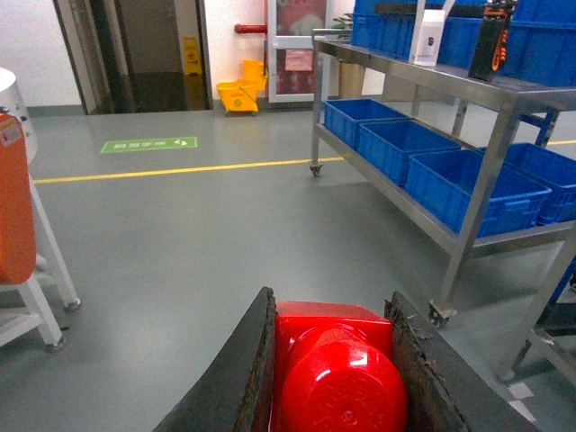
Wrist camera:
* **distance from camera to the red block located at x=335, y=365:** 7cm
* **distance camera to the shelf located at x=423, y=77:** 131cm
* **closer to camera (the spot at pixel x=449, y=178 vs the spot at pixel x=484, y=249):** the spot at pixel x=484, y=249
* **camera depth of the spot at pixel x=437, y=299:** 139cm
